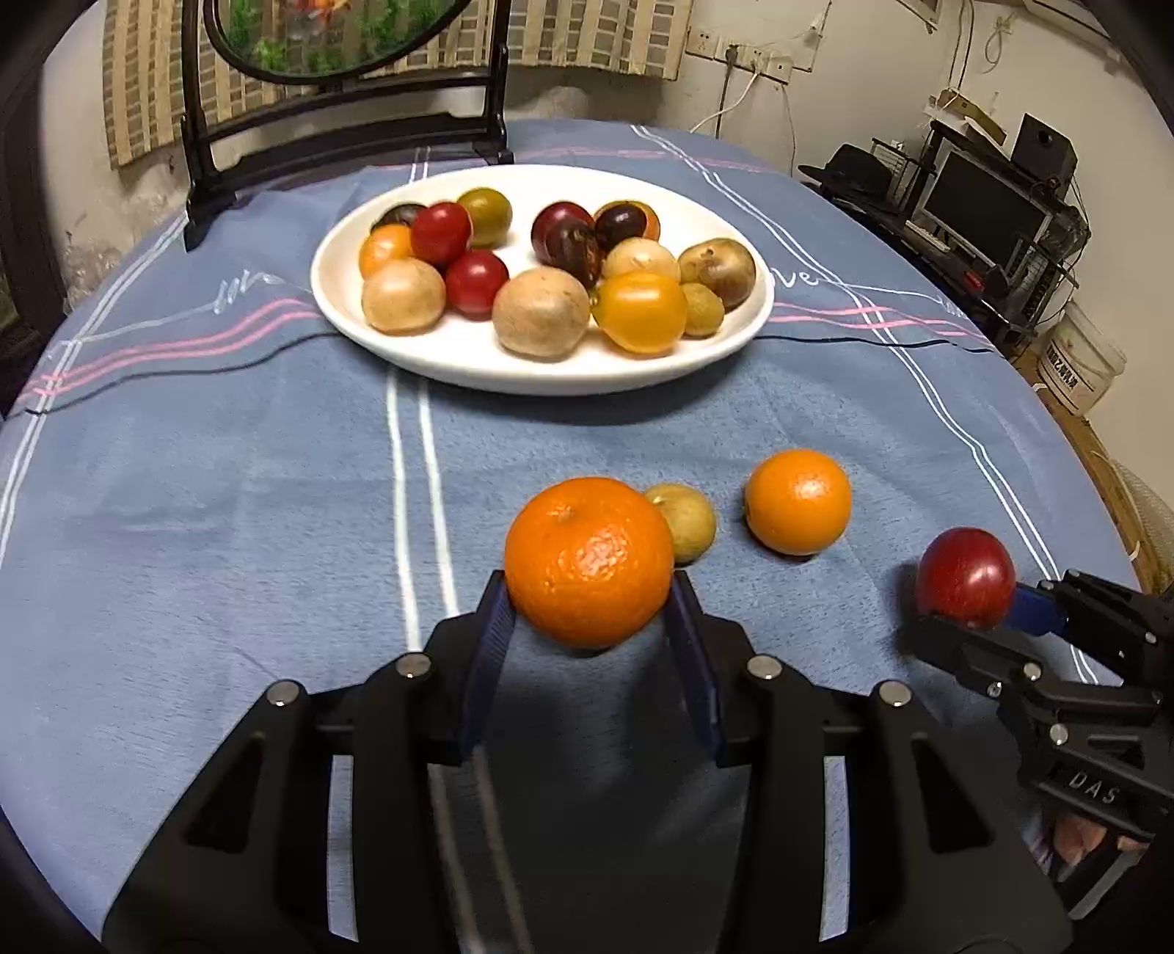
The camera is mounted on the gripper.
Q1. I'm wondering whether the orange fruit near (588, 548) is less wide than 9cm.
A1. Yep.

Q2. Find the depth of the blue cloth. A rough figure will do.
A2. 14cm.

Q3. What's the range from the camera to the red tomato near (475, 279)? A rough figure will do.
A3. 19cm.

